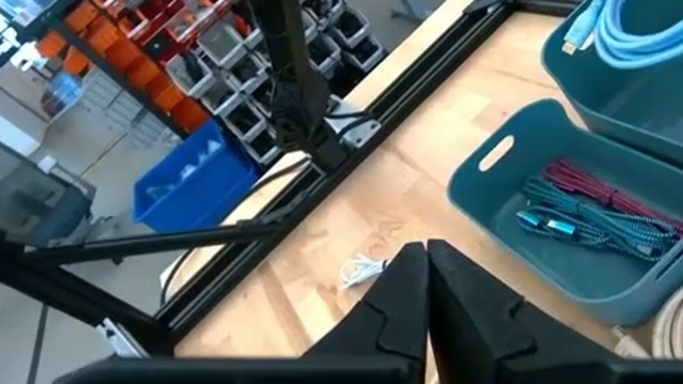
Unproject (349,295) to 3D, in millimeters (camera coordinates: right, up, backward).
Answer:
(11, -122, -563)

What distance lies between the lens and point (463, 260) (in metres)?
0.091

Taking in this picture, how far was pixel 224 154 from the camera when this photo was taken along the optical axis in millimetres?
2378

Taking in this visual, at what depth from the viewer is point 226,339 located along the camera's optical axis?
65.0cm

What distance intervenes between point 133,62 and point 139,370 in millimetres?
2830

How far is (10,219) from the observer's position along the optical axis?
337.4 centimetres

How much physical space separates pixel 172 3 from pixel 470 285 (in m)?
2.403

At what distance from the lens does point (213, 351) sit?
652 millimetres

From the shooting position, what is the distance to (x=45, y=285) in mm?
601

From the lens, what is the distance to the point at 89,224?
3359 millimetres

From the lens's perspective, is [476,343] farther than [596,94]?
No

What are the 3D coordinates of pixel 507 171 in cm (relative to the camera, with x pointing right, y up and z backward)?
(17.3, 2.1, -47.7)

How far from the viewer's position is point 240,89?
2282 mm

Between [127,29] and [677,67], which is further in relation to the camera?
[127,29]

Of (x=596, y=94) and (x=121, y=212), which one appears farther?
(x=121, y=212)

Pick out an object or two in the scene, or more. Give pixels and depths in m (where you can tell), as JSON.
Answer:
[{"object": "light blue cable coil", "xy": [667, 0]}, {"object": "small teal bin", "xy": [590, 225], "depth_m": 0.409}, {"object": "larger teal bin", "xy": [682, 100], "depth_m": 0.439}]

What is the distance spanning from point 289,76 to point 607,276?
40.7 cm

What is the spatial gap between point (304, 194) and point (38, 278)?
0.345 metres
